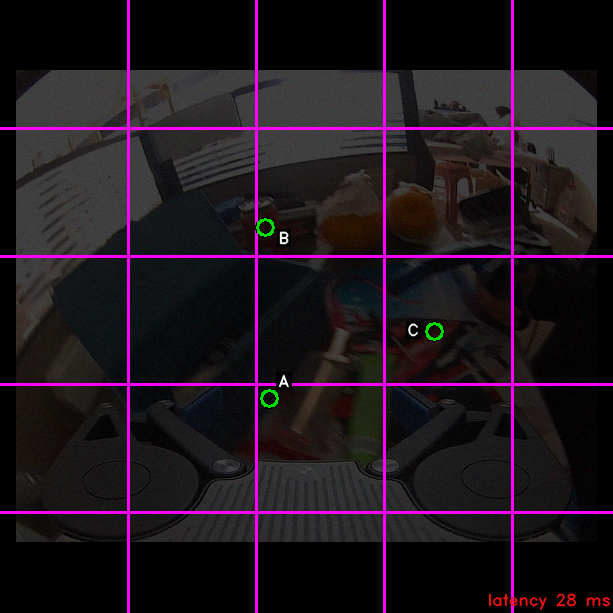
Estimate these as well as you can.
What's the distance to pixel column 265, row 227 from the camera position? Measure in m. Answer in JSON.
{"result_m": 0.408}
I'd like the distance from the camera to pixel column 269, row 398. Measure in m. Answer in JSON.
{"result_m": 0.264}
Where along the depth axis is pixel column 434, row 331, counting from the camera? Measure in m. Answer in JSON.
{"result_m": 0.298}
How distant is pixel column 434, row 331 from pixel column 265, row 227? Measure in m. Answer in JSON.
{"result_m": 0.290}
